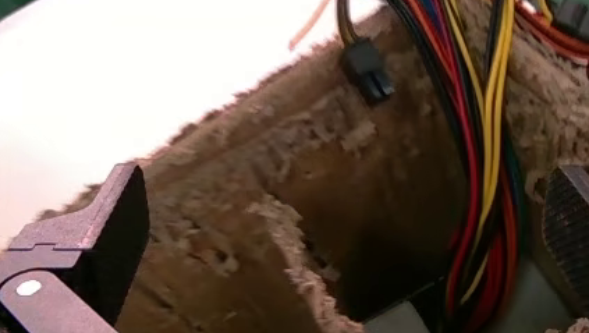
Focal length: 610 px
Camera-to-pixel 81,170 range in cm?
64.4 cm.
Camera-to-pixel 481,151 range in cm?
19.4 cm.
Camera-to-pixel 478,109 range in cm?
19.2 cm.
Camera-to-pixel 379,177 range in cm?
23.3 cm.
Camera-to-pixel 20,215 range in cm?
63.6 cm.
Camera-to-pixel 119,119 range in cm?
67.1 cm.
Does the gap between the lens and pixel 415,127 exceed 40 cm? (yes/no)
No.
